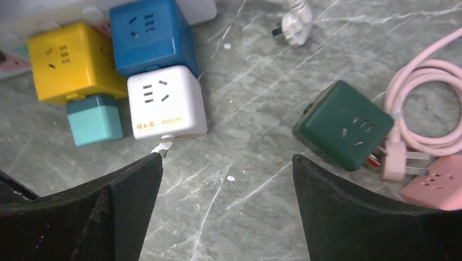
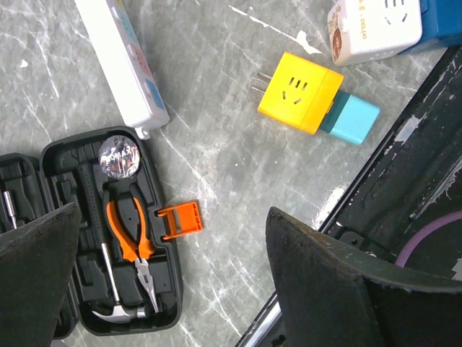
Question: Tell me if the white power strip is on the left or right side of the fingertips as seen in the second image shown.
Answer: left

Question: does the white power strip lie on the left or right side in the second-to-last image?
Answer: left

